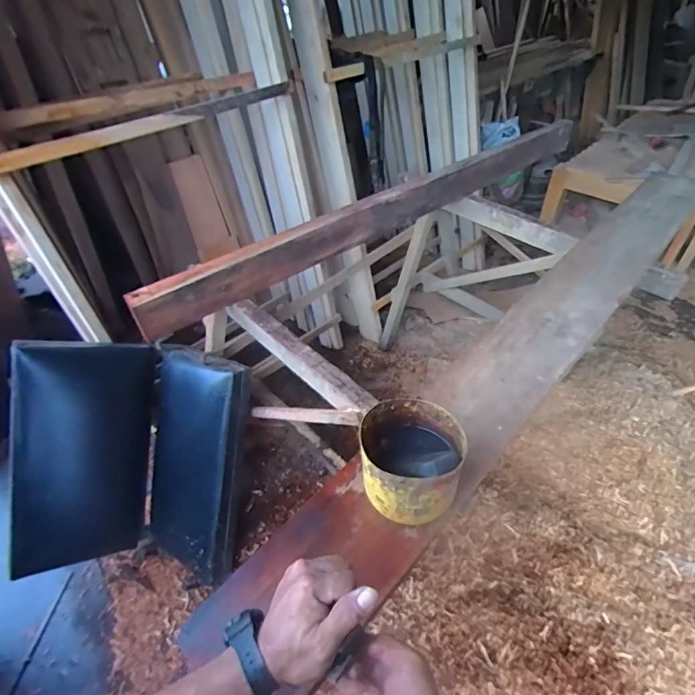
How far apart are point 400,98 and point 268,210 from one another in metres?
1.021

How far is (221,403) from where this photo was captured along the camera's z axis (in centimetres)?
131.9

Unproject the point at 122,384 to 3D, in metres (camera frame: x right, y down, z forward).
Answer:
(-0.804, 0.133, 1.493)

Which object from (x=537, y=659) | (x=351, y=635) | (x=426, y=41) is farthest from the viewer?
(x=426, y=41)

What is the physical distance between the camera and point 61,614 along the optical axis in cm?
148.5

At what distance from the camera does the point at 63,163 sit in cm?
167.4

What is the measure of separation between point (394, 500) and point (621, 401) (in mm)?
1344

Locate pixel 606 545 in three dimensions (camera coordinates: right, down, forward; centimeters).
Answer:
(83.4, 63.8, 134.8)

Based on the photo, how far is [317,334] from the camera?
6.948ft

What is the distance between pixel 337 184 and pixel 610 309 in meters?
1.203

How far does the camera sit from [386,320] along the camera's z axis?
2208 mm

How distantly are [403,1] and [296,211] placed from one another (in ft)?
4.163

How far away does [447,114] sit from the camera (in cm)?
227.9

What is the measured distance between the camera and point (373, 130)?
1.812 metres

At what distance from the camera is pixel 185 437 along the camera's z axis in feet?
4.809

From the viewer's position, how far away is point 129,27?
1.766 m

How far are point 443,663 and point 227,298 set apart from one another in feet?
4.047

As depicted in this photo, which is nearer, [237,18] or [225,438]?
[225,438]

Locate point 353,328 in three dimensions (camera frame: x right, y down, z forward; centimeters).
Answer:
(3.7, -11.0, 242.2)

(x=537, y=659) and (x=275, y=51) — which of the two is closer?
(x=537, y=659)

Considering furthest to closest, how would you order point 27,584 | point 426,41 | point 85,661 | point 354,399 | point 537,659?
point 426,41, point 27,584, point 85,661, point 537,659, point 354,399

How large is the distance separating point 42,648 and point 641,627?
191.4 cm
